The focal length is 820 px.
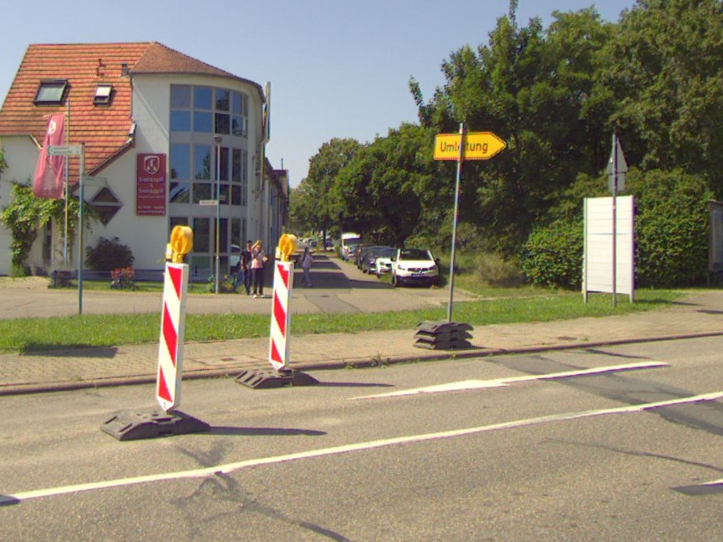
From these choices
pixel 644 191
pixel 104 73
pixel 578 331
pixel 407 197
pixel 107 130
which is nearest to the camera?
pixel 578 331

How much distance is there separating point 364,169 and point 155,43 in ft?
36.9

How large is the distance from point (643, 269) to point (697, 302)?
8.75 metres

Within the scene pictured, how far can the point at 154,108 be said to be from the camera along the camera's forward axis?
1262 inches

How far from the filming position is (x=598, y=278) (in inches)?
807

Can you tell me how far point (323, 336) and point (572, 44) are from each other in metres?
23.2

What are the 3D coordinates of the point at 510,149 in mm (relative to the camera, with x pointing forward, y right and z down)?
(29340, 4862, -3992)

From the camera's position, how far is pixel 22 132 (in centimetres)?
3167

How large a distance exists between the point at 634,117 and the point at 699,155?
230 cm

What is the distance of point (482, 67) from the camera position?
3208 centimetres

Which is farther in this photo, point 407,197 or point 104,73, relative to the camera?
point 407,197

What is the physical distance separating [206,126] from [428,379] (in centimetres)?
2583

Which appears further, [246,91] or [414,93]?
[246,91]

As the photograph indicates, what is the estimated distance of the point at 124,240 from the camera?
32.0 m

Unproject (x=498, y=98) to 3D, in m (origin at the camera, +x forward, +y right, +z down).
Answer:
(29.07, 4.49, -5.62)

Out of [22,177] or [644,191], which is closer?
[644,191]

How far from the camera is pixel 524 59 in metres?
29.7

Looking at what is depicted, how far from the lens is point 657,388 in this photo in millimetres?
8870

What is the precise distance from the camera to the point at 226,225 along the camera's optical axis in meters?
33.9

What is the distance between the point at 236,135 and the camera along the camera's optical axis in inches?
1348

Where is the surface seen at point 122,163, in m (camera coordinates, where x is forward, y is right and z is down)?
(31.71, -9.54, -4.12)

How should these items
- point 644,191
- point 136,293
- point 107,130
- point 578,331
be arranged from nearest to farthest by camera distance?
point 578,331, point 136,293, point 644,191, point 107,130

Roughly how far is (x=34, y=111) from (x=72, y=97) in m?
1.71
